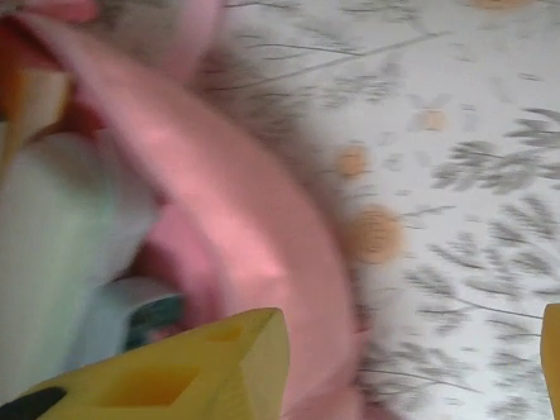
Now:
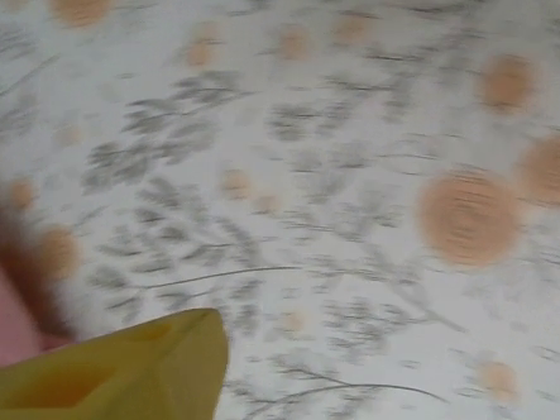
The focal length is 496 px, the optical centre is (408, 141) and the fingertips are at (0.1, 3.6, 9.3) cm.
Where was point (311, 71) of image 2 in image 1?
out of view
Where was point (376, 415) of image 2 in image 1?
out of view
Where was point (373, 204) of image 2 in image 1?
out of view
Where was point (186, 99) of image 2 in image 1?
out of view
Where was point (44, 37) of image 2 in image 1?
[439, 8]
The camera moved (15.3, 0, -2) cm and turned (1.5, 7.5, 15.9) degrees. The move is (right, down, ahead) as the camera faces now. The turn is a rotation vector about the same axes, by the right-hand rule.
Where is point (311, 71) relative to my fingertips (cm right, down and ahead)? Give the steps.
Match in image 1: out of view, so can't triangulate
Estimated depth ≈ 21.1 cm
Right of the camera = (x − centre x) × depth ÷ focal length = (311 − 408) × 21.1 ÷ 496 = -4.1 cm
Down from the camera = (y − centre y) × depth ÷ focal length = (71 − 141) × 21.1 ÷ 496 = -3.0 cm
Offset = (right, down, depth) − fingertips = (-4.1, -3.0, 21.1) − (0.1, 3.6, 9.3) = (-4.2, -6.6, 11.8) cm
Is that point where the fingertips would close? no
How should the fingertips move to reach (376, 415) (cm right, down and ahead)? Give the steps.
Match in image 1: out of view, so can't triangulate
Estimated depth ≈ 21.6 cm
Right of the camera ≈ -1.4 cm
Down from the camera ≈ 12.1 cm
Offset = (right, down, depth) − fingertips = (-1.4, 12.1, 21.6) − (0.1, 3.6, 9.3) = (-1.5, 8.5, 12.3) cm
Is that point where the fingertips would close? no
